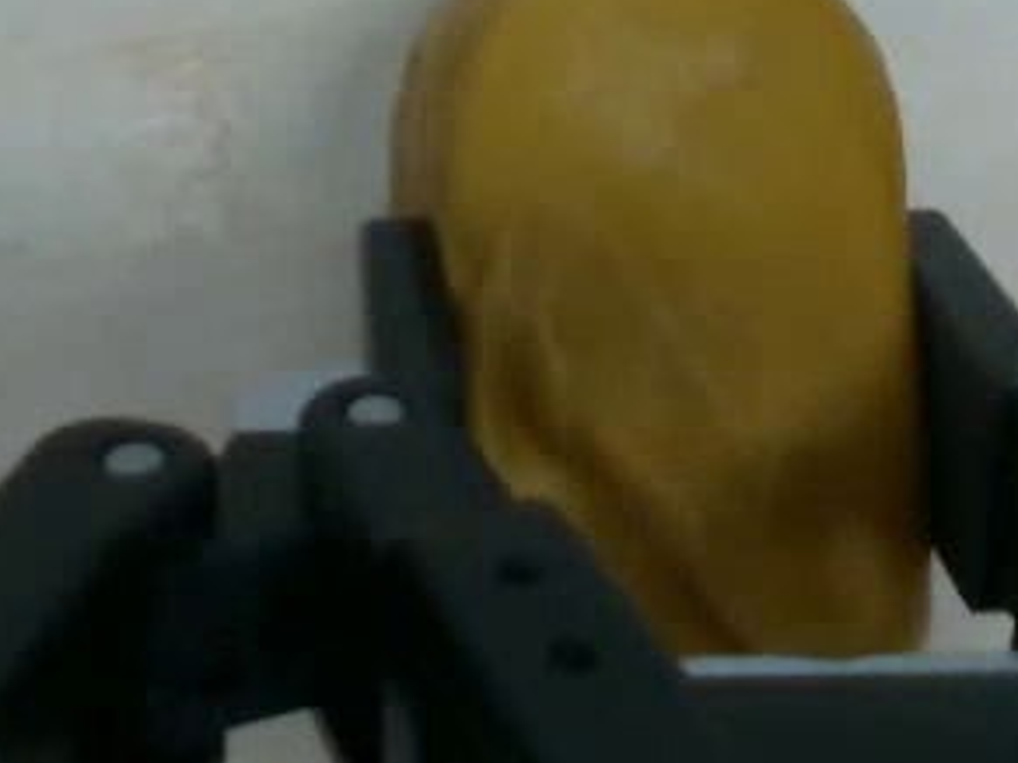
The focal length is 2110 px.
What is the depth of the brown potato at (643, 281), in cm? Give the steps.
Physical span ~ 3.8 cm
Edges: (452, 294), (909, 264)
Span in the image = sqrt((909 - 452)**2 + (294 - 264)**2) = 458 px
Depth = focal length * physical span / span in the image = 2110 * 3.8 / 458 = 17.5 cm
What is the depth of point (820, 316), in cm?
17.4
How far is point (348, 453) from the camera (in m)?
0.142
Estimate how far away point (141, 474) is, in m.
0.140
